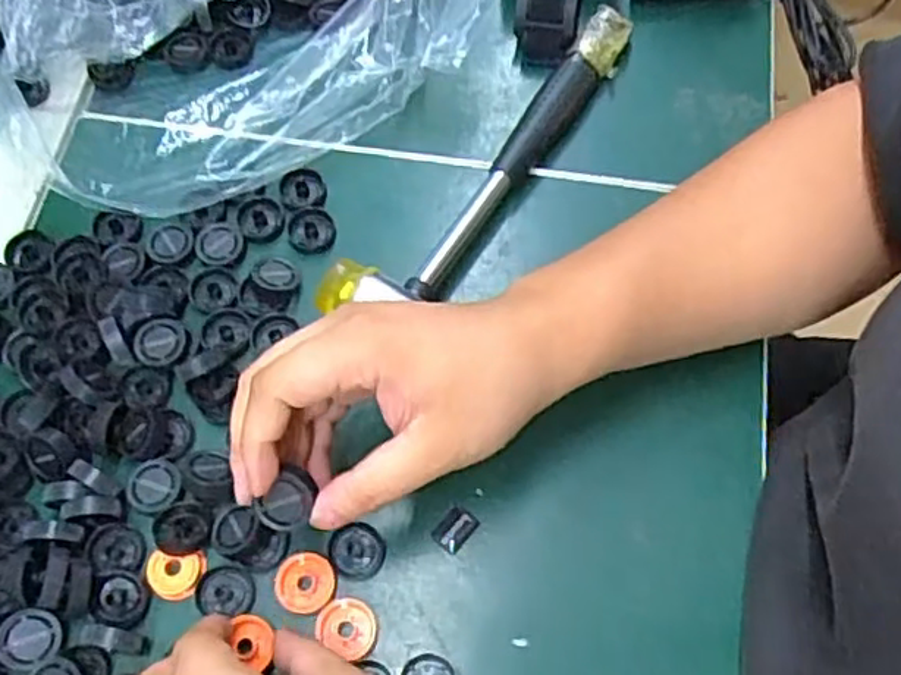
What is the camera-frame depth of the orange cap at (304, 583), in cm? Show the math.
Opposite edges: (305, 551), (304, 615)
Real size across the view ≈ 2.8 cm
Size in pixels = √((305 - 304)² + (615 - 551)²) = 64 px
Focal length ≈ 850 px
Distance from the camera = focal length · real size / size in pixels = 850 · 2.8 / 64 = 37.2 cm
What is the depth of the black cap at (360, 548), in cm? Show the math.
Opposite edges: (327, 551), (386, 551)
Real size across the view ≈ 2.7 cm
Size in pixels = 386 - 327 = 59 px
Distance from the camera = focal length · real size / size in pixels = 850 · 2.7 / 59 = 38.9 cm
